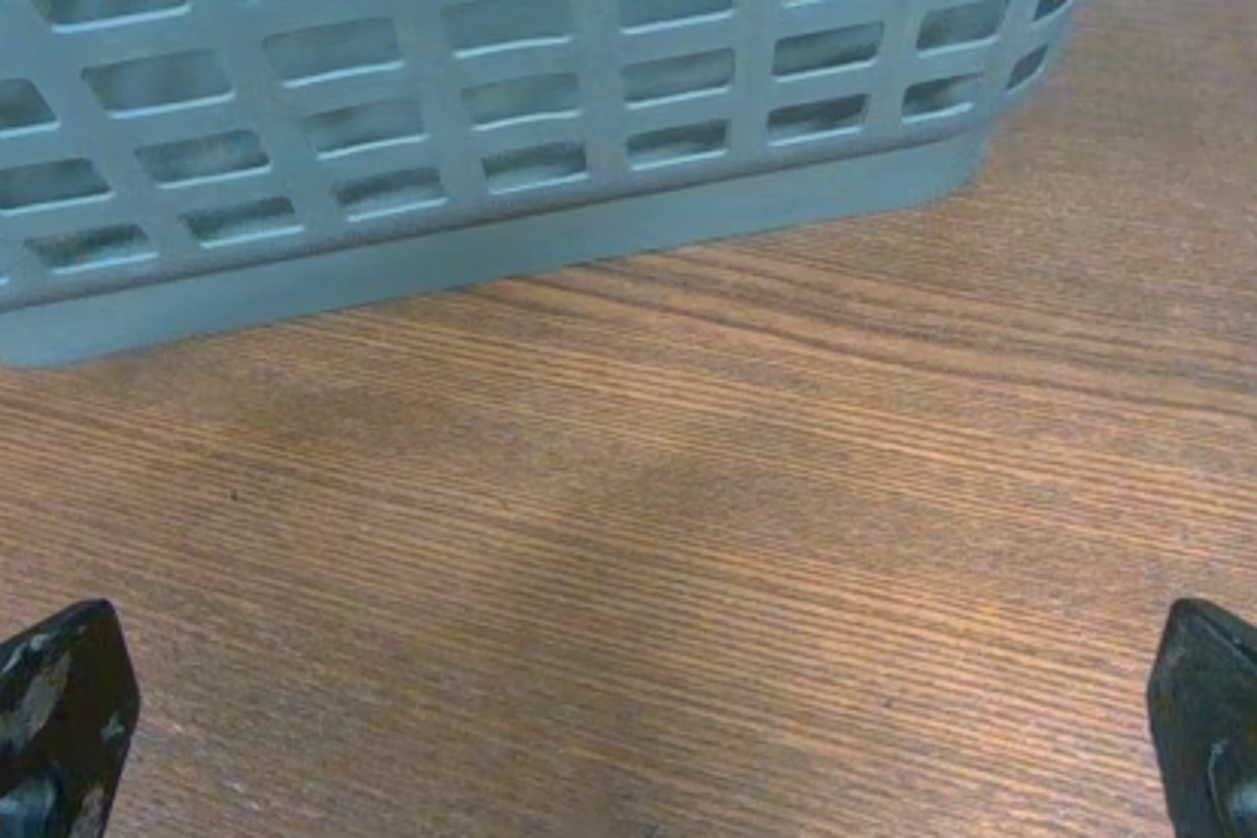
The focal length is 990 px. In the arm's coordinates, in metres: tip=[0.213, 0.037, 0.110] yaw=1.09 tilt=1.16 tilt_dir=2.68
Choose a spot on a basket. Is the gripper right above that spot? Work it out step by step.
Basket: at (211, 37)
Going straight down, the gripper lands: below the image
Error right in the image: about -0.090 m
Error up in the image: about 0.131 m
Image right, in the arm's axes = (cos(yaw), sin(yaw)) = (cos(1.09), sin(1.09)) = (0.462, 0.887)
Image up, in the arm's axes = (-sin(yaw), cos(yaw)) = (-0.887, 0.462)
Move = error right * image right + error up * image up = -0.090 * (0.462, 0.887) + 0.131 * (-0.887, 0.462) = (-0.158, -0.019) m
Target = tip + move = (0.213, 0.037) + (-0.158, -0.019) = (0.055, 0.018) m
Length of the move = sqrt((-0.158)^2 + (-0.019)^2) = 0.159 m
Lined up (within 0.02 m)? 0.159 >= 0.02, so no
